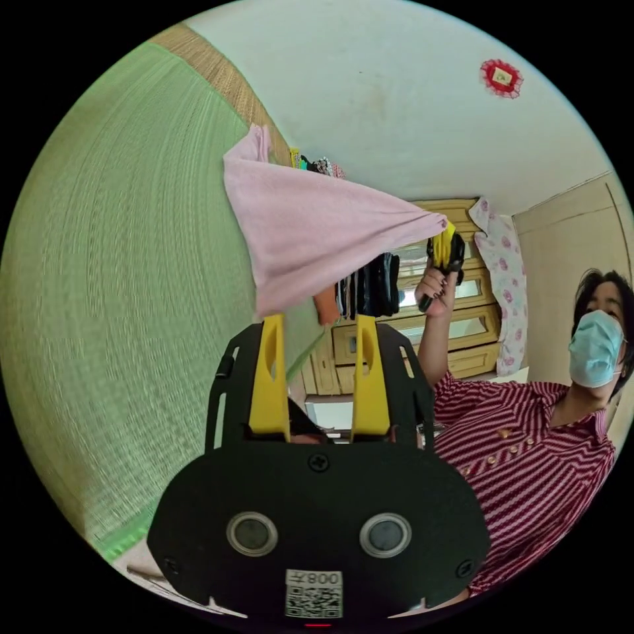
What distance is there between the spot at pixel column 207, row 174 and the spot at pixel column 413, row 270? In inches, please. 58.6
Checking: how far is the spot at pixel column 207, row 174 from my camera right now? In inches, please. 7.7
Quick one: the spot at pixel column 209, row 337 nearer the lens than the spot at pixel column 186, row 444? nope
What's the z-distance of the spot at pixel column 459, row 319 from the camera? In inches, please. 51.6
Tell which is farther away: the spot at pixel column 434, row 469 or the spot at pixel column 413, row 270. spot at pixel column 413, row 270
